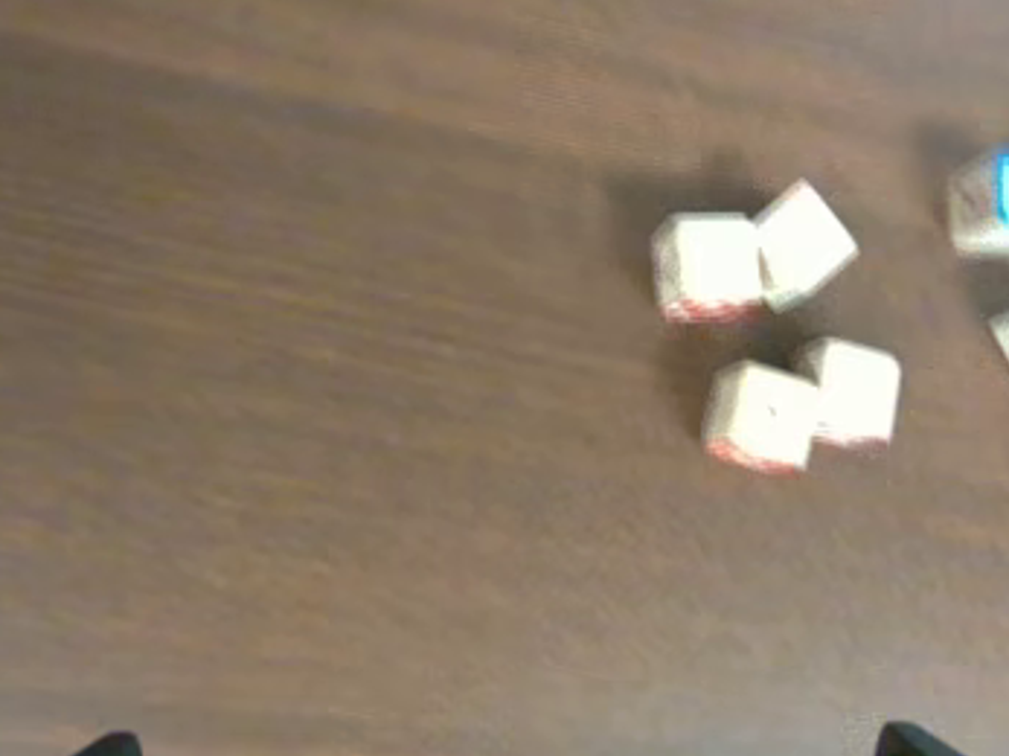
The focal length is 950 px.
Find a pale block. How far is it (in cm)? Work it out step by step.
Position in the image: (809, 245)
Edge pixels: (761, 209), (821, 284)
Size in the image = sqrt((821 - 761)^2 + (284 - 209)^2) = 96 px
Real size: about 3.7 cm
Depth = focal length * real size / size in the image = 950 * 3.7 / 96 = 36.6 cm
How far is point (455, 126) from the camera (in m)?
0.37
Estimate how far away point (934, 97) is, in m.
0.41
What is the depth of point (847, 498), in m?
0.39
